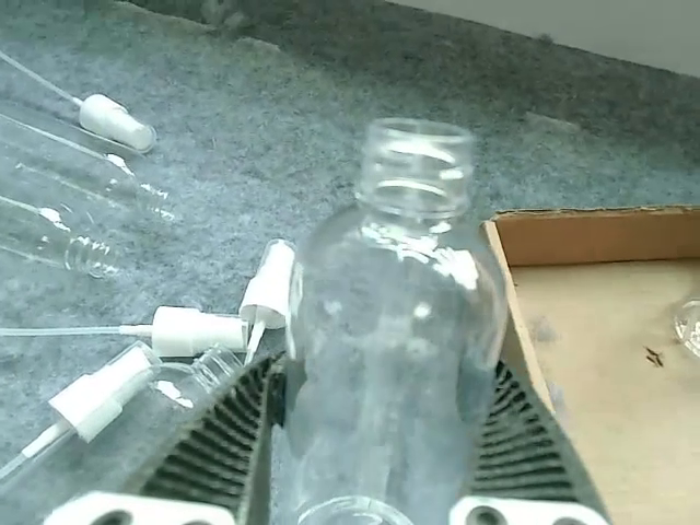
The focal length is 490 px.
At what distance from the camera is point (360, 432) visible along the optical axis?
0.410 ft

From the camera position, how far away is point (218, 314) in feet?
0.793

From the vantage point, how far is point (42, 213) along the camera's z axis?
270 millimetres

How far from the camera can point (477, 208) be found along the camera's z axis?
29.0 centimetres

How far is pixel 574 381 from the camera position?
0.753 feet

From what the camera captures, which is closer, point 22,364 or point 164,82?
point 22,364

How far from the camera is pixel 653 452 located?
213mm

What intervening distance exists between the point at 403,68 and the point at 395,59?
0.011 metres

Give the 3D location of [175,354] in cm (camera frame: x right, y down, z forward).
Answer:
(-8.3, 4.1, 21.9)

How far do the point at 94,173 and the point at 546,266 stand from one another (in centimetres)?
26.1

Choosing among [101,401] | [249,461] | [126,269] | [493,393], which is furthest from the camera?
[126,269]

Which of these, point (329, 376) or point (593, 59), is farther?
point (593, 59)

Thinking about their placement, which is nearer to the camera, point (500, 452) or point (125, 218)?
point (500, 452)

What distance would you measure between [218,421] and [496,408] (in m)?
0.069

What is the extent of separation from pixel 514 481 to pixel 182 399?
0.520 ft

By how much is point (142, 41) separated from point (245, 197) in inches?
6.83

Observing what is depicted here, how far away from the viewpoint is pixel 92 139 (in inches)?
11.93

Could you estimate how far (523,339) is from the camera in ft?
0.643

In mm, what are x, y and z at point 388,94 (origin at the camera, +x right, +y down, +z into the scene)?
(18, -117, 343)

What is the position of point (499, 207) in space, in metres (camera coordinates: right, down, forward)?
(0.081, -0.033, 0.291)

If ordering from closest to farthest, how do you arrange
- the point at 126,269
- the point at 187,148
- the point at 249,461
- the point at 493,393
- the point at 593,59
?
the point at 249,461 < the point at 493,393 < the point at 126,269 < the point at 187,148 < the point at 593,59

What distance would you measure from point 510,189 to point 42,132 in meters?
0.289

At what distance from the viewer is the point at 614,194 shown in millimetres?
302
